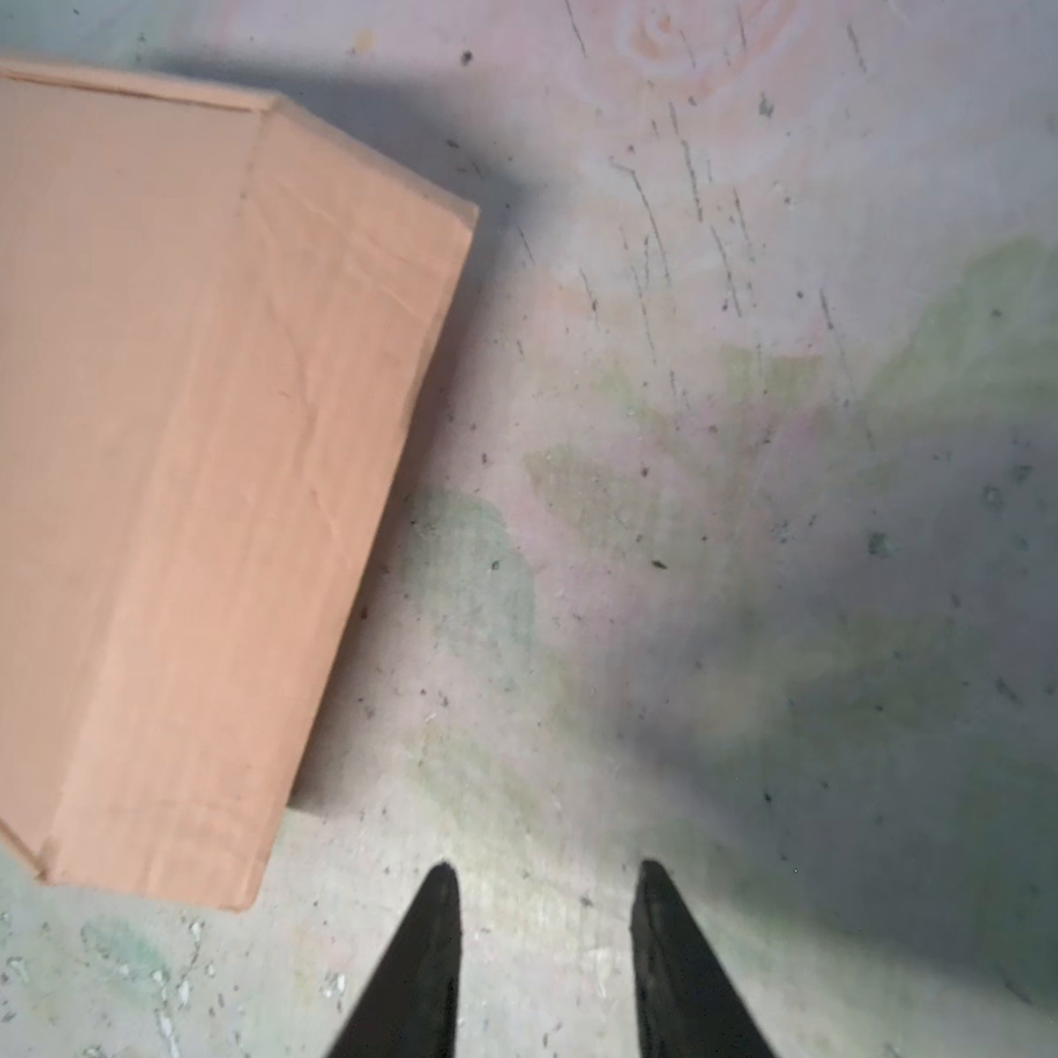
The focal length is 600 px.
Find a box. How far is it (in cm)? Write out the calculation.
Location: (196, 273)
Endpoints: (37, 872), (245, 90)
Apparent size = sqrt((245 - 37)**2 + (872 - 90)**2) = 809 px
True size ~ 14.6 cm
Depth = focal length * true size / apparent size = 600 * 14.6 / 809 = 10.8 cm
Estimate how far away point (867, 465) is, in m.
0.116
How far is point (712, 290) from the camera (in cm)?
12.7
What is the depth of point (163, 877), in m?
0.121
